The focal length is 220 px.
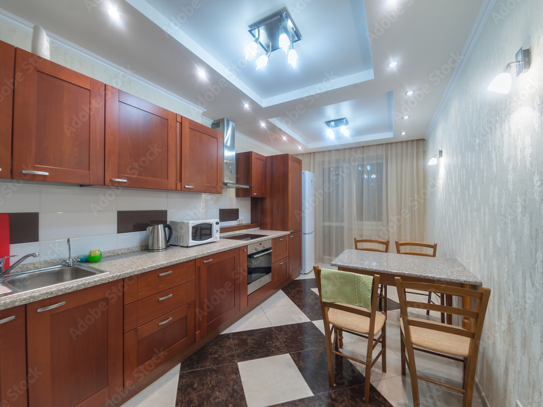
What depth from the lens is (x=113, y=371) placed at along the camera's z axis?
1386 mm

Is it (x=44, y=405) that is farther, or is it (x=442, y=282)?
(x=442, y=282)

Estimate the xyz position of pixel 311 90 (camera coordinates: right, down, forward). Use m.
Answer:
(0.46, -1.33, 2.59)

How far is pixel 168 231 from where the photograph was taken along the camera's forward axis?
7.54 feet

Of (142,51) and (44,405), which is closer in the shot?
(44,405)

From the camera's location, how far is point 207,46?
1.95 metres

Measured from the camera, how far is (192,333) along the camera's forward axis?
1.95 metres

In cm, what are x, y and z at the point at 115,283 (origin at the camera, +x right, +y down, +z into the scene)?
(-104, 53, 140)

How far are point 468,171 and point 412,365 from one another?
161 cm

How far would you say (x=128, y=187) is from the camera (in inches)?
76.9

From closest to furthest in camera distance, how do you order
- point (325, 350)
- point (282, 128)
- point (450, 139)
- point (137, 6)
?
point (137, 6) < point (325, 350) < point (450, 139) < point (282, 128)

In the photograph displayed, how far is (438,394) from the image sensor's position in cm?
164

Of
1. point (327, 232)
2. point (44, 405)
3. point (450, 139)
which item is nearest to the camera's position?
point (44, 405)

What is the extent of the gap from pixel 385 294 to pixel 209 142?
2.62 metres

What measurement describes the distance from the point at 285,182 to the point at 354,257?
1940 millimetres

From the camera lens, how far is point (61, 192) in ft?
5.35

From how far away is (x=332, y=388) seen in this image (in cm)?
167

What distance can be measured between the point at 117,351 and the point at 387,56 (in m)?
3.07

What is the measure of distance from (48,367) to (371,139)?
5081 millimetres

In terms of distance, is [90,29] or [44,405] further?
[90,29]

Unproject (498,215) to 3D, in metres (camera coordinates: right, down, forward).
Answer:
(1.40, 0.07, 1.44)

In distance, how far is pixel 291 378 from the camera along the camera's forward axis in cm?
176

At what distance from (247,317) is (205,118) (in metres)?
2.80
